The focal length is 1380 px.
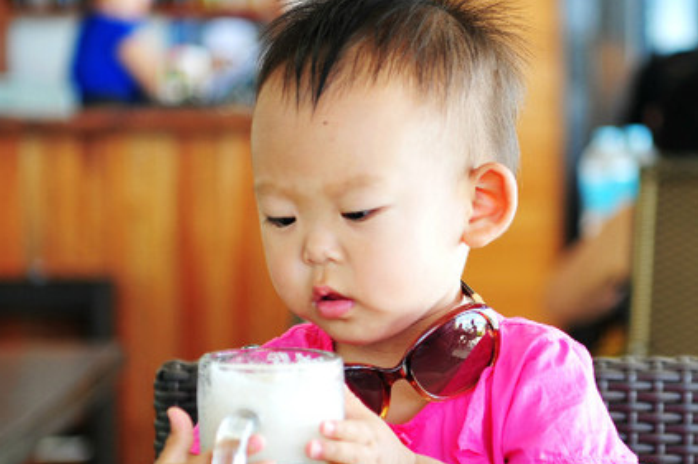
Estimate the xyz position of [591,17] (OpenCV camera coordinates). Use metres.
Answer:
(1.04, -0.92, 5.86)

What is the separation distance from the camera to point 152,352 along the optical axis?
407 cm

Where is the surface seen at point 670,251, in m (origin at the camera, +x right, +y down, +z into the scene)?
(0.54, 0.03, 2.30)

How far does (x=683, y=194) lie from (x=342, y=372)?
5.47 ft

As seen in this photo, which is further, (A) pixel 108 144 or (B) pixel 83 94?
(B) pixel 83 94

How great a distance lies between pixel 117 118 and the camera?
4.02 m

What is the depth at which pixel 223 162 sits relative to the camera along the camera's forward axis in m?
4.02

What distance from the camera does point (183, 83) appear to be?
5.40 m

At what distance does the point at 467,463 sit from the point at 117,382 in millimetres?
3203

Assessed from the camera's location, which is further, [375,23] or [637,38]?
[637,38]

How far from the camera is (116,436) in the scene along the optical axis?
3980 mm

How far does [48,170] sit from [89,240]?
230 millimetres

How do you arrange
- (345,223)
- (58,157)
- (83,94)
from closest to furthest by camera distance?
(345,223) → (58,157) → (83,94)

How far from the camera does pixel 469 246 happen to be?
3.08ft

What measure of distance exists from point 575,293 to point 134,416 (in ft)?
6.24

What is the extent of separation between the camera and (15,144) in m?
4.02

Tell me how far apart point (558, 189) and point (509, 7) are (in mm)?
4934

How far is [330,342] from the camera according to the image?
1.02m

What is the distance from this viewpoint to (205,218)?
4030 mm

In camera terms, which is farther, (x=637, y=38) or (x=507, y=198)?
(x=637, y=38)

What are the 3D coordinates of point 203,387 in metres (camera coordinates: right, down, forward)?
(-0.08, 0.08, 0.73)

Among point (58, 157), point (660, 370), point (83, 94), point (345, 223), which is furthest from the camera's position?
point (83, 94)

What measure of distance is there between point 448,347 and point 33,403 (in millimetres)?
1119
